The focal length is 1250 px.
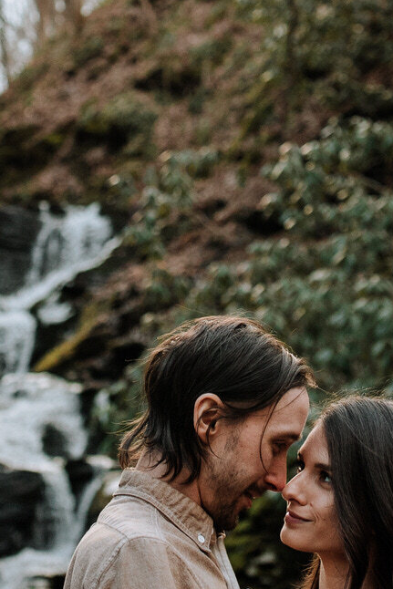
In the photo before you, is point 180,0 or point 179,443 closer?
point 179,443

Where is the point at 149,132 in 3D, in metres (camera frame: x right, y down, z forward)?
(-0.91, -3.11, 24.35)

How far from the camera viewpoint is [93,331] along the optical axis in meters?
19.3

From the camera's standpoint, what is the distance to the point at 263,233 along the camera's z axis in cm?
1895

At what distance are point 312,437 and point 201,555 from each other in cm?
45

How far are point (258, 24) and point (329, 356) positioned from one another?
37.3ft

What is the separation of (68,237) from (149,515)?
21.6m

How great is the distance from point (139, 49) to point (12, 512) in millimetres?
14644

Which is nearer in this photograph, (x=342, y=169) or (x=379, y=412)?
(x=379, y=412)

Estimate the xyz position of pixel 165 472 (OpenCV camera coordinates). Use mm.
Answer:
(-54, 312, 2176)

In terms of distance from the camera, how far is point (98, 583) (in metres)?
1.90

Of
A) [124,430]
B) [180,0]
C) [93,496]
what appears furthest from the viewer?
[180,0]

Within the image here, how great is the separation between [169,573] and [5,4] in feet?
154

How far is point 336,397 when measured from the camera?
2.55 meters

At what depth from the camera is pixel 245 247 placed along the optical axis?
60.8 feet

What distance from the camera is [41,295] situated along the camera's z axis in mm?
22064

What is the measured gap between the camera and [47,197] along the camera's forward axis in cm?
2535

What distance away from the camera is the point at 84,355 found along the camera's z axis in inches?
752

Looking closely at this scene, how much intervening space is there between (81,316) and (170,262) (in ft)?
5.87

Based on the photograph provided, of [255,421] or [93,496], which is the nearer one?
[255,421]

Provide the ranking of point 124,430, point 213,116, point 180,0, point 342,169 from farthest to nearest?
point 180,0 → point 213,116 → point 342,169 → point 124,430

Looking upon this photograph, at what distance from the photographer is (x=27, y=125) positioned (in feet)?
90.8

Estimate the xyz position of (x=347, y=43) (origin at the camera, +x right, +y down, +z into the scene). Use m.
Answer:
(2.05, -3.42, 17.52)
